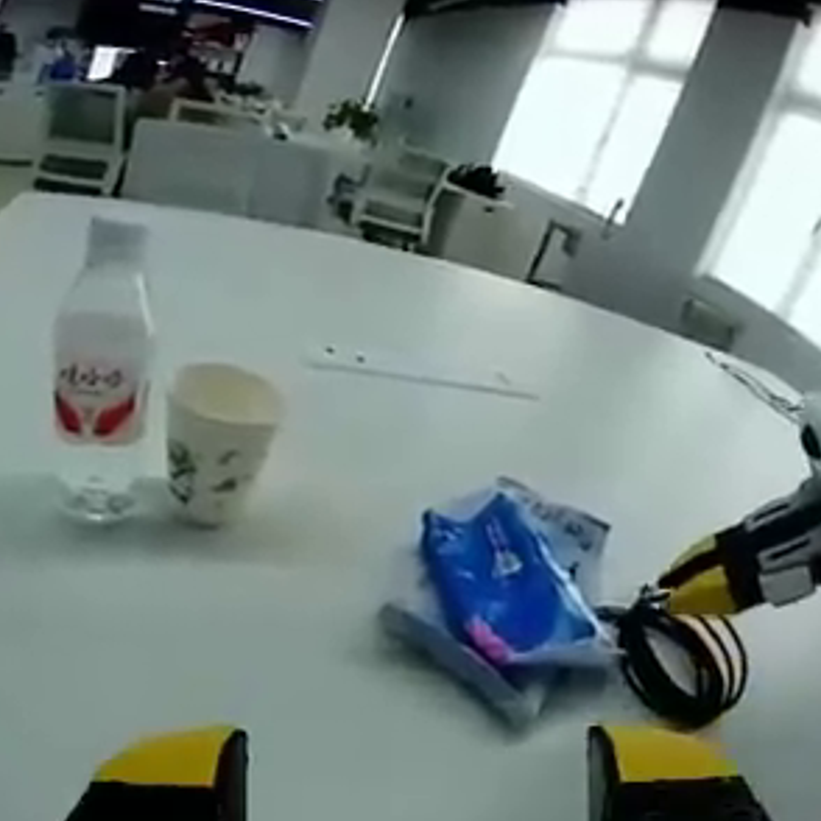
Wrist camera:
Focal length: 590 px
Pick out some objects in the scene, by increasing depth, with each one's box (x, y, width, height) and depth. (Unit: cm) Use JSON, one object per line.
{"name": "clear plastic bottle", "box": [53, 218, 103, 304], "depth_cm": 25.0}
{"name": "paper cup", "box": [168, 363, 117, 162], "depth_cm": 29.9}
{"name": "blue plastic package", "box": [419, 491, 187, 176], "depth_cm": 36.0}
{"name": "office chair", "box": [168, 101, 94, 30], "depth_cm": 203.2}
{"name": "office chair", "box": [34, 84, 92, 111], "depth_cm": 208.7}
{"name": "green potted plant", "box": [324, 101, 56, 44], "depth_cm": 314.6}
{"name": "office chair", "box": [352, 148, 98, 103], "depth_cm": 322.7}
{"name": "white cabinet", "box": [424, 187, 109, 92], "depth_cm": 330.0}

